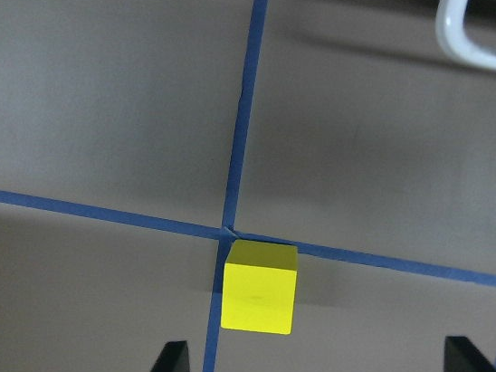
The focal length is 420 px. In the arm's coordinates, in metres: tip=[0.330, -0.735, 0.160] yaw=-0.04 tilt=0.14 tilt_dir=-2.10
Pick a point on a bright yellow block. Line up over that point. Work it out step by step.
Bright yellow block: pixel (257, 291)
Where the gripper would land: (311, 226)
Offset right in the picture ≈ -0.038 m
Offset up in the picture ≈ -0.038 m
Picture right, in the arm's axes = (cos(yaw), sin(yaw)) = (cos(-0.04), sin(-0.04)) = (0.999, -0.040)
Picture up, in the arm's axes = (-sin(yaw), cos(yaw)) = (0.040, 0.999)
Move = offset right × picture right + offset up × picture up = -0.038 × (0.999, -0.040) + (-0.038) × (0.040, 0.999) = (-0.039, -0.036) m
Goal = tip + move = (0.330, -0.735) + (-0.039, -0.036) = (0.291, -0.771) m
Length of the move = √((-0.039)² + (-0.036)²) = 0.053 m
Lined up before moving (within 0.02 m)? 0.053 ≥ 0.02, so no
